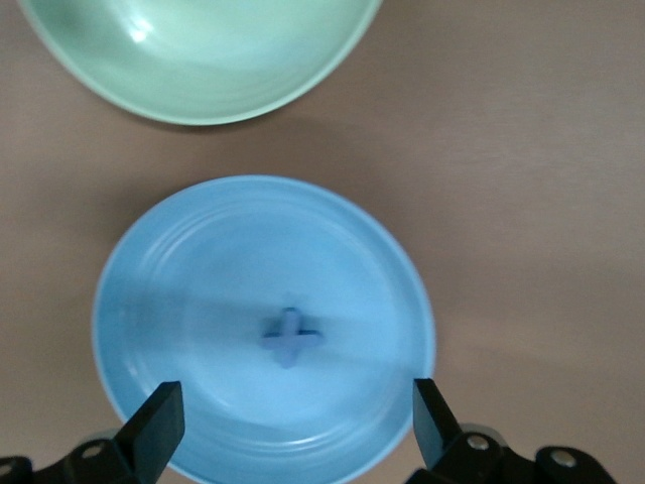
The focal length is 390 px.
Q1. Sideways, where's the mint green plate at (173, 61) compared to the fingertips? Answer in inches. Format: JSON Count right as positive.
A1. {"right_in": -3.0}

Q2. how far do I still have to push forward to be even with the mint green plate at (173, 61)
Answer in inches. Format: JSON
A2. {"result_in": 3.3}

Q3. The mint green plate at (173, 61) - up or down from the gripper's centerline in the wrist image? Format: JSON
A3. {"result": "up"}

